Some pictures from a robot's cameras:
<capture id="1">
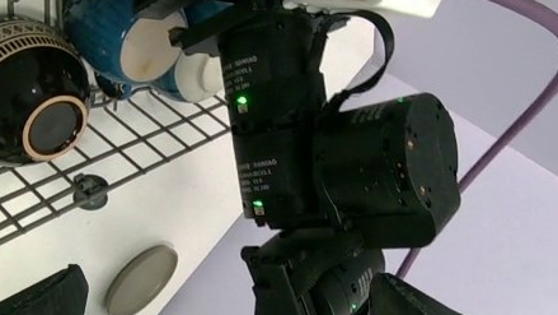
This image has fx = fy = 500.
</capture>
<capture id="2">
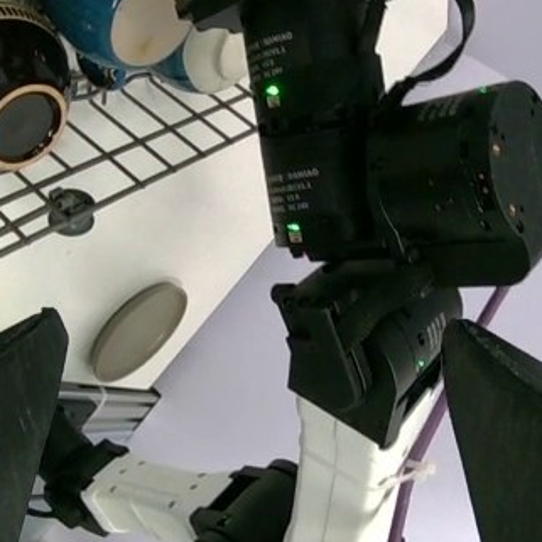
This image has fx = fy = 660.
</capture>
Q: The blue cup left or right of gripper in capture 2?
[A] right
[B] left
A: [B] left
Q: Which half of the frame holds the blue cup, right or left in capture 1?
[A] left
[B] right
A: [A] left
